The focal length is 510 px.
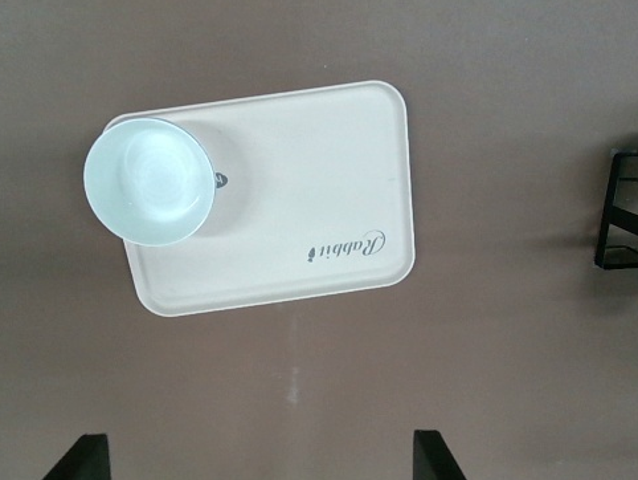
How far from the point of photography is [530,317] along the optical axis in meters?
0.617

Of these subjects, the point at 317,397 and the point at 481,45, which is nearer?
the point at 481,45

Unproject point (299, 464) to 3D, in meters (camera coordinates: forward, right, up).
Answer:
(0.648, -0.025, -0.287)

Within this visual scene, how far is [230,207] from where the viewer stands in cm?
53.8

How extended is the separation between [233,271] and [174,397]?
17.7cm

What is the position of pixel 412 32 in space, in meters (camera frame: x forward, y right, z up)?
(0.504, 0.090, 0.201)

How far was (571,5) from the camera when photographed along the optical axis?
1.680ft

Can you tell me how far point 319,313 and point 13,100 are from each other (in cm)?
38.4

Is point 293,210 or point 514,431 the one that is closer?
point 293,210

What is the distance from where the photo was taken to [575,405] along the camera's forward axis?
2.175 ft

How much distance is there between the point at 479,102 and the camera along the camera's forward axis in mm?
532

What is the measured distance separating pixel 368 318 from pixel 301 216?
0.480 ft

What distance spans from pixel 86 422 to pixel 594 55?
0.694 metres

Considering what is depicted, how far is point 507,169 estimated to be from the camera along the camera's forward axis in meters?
0.558

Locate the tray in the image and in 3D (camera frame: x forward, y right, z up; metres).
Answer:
[293,195], at (0.541, -0.028, 0.046)

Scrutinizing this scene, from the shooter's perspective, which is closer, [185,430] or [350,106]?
[350,106]

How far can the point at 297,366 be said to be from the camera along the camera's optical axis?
60.5cm

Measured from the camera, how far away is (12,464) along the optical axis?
0.609 meters
